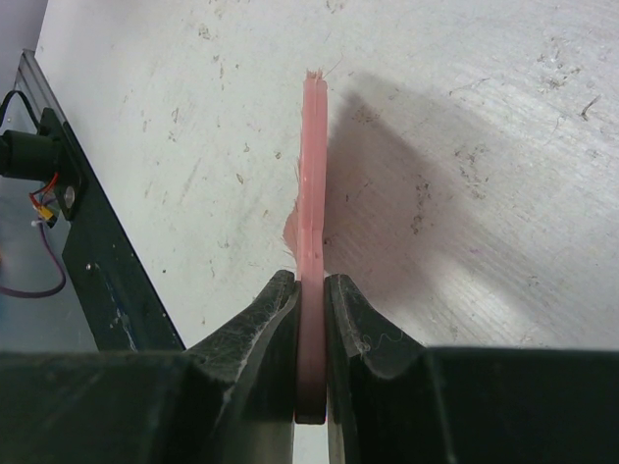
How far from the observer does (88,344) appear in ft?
1.690

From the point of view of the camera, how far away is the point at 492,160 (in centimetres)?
20.6

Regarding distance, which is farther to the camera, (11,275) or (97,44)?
(11,275)

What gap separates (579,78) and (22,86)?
858 millimetres

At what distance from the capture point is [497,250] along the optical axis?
0.203 metres

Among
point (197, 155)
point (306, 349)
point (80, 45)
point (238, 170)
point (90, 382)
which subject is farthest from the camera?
point (80, 45)

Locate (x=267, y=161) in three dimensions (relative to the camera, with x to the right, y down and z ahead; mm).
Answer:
(-31, -52, 317)

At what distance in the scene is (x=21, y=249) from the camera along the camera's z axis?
72.2 centimetres

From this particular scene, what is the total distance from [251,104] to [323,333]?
252mm

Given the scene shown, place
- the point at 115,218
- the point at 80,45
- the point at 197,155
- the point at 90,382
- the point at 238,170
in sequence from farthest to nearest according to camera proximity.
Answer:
the point at 80,45 > the point at 115,218 > the point at 197,155 > the point at 238,170 > the point at 90,382

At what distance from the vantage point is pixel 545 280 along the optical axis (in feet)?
0.618

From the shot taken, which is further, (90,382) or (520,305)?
(520,305)

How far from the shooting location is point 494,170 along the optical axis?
0.205 metres

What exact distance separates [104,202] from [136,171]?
0.081m

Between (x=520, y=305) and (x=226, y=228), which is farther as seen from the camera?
(x=226, y=228)

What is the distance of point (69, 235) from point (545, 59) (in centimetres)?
58.0

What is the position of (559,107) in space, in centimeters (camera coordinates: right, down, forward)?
(11.3, -5.6, 18.7)

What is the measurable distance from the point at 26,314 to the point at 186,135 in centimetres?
50.0

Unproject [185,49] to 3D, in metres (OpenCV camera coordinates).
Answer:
(-0.115, -0.171, 0.399)

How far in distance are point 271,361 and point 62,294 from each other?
60.5cm

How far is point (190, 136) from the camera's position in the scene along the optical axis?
15.29 inches

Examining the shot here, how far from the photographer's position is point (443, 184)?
223 millimetres

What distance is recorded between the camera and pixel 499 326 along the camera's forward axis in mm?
201
